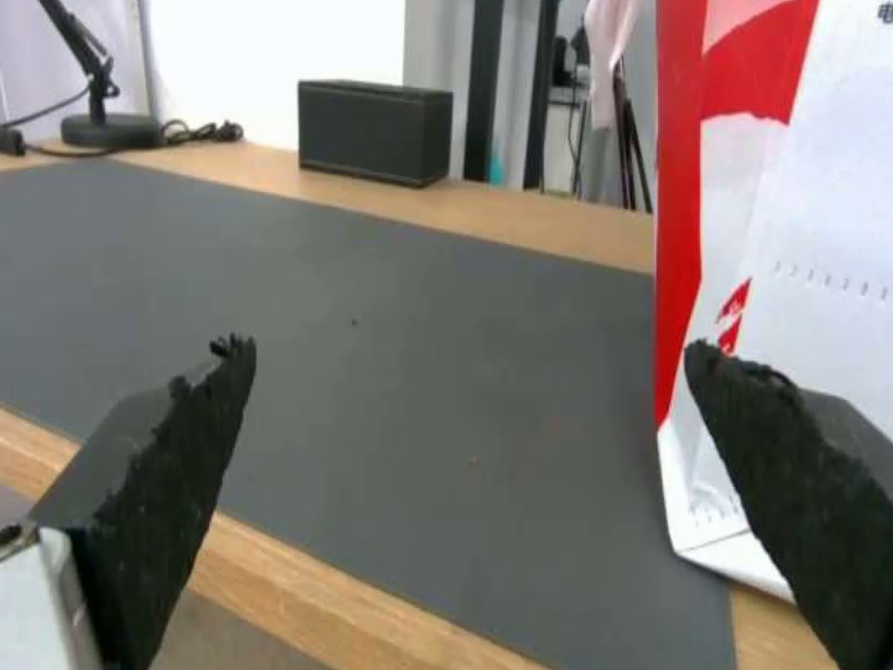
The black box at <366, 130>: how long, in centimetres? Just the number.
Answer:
22.5
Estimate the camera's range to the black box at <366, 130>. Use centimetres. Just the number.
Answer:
74.9
